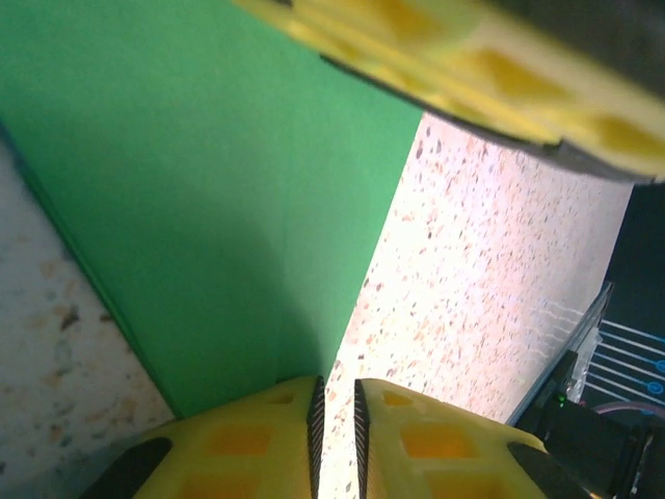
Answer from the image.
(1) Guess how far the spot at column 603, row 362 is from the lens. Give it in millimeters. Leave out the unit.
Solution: 603
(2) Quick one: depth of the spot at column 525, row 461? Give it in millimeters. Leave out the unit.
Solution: 57
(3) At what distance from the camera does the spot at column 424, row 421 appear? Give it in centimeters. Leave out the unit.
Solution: 6.9
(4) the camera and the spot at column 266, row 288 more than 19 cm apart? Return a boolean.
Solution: False
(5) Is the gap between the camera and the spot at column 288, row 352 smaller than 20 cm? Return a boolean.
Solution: True
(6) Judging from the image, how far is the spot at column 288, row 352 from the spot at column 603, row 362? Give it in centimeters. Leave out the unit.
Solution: 68.1
